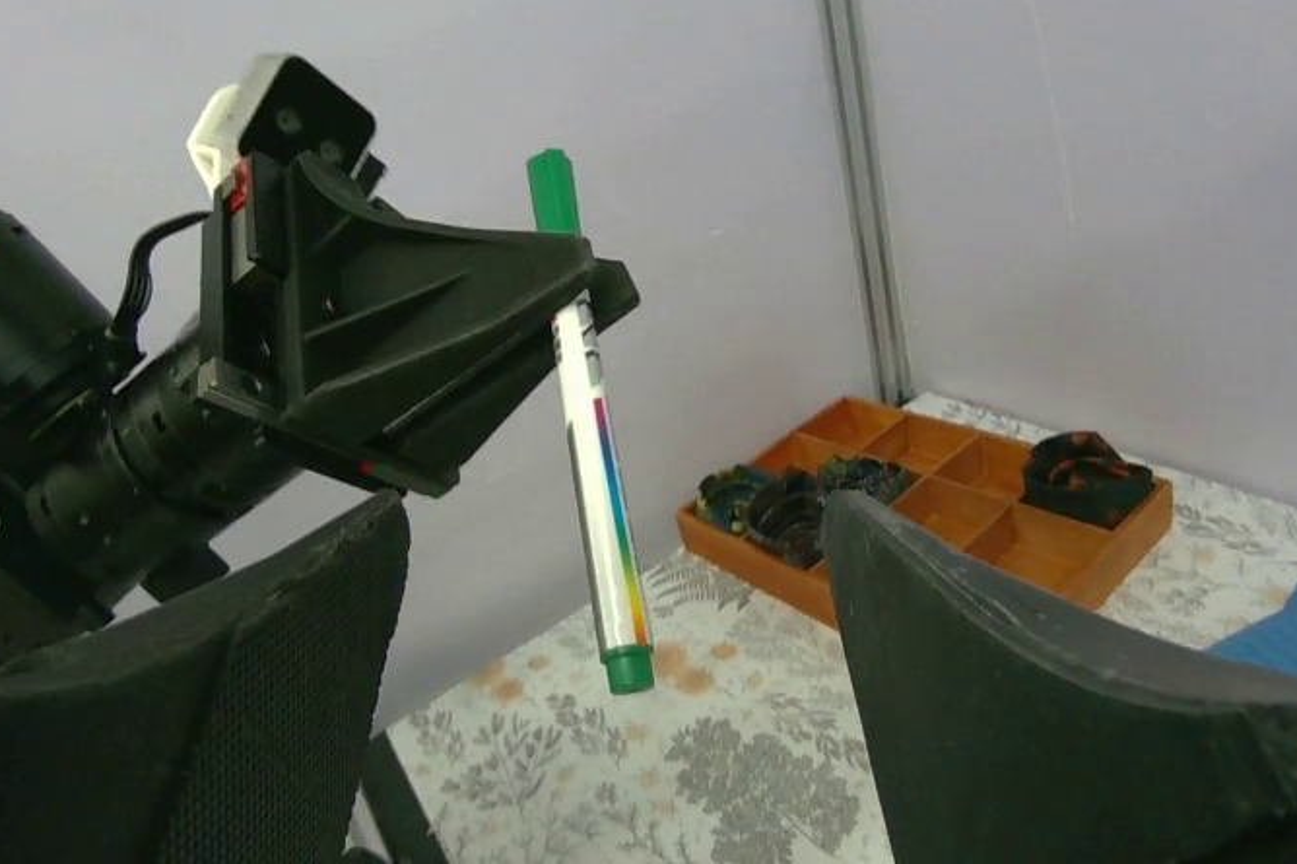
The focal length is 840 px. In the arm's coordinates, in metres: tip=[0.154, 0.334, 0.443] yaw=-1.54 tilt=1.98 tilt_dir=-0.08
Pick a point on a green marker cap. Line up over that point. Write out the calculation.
Green marker cap: at (630, 670)
Going straight down, the gripper lands at: (659, 630)
Offset right in the image ≈ -0.007 m
Offset up in the image ≈ -0.004 m
Image right, in the arm's axes = (cos(yaw), sin(yaw)) = (cos(-1.54), sin(-1.54)) = (0.031, -1.000)
Image up, in the arm's axes = (-sin(yaw), cos(yaw)) = (1.000, 0.031)
Move = offset right × image right + offset up × image up = -0.007 × (0.031, -1.000) + (-0.004) × (1.000, 0.031) = (-0.004, 0.007) m
New position = tip + move = (0.154, 0.334) + (-0.004, 0.007) = (0.150, 0.341) m
Distance to move = √((-0.004)² + 0.007²) = 0.008 m
Lined up before the move (within 0.02 m)? 0.008 < 0.02, so yes
